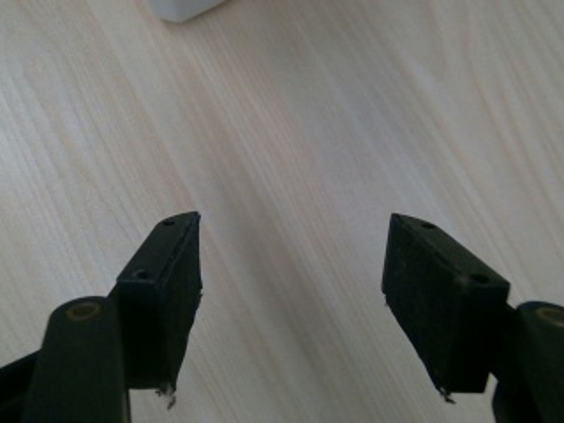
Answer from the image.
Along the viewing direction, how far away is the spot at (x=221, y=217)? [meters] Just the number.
0.173
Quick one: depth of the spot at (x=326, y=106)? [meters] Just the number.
0.182
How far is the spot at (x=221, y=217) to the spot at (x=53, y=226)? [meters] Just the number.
0.074
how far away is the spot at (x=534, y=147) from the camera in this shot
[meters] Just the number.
0.196
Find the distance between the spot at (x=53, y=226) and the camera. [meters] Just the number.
0.162
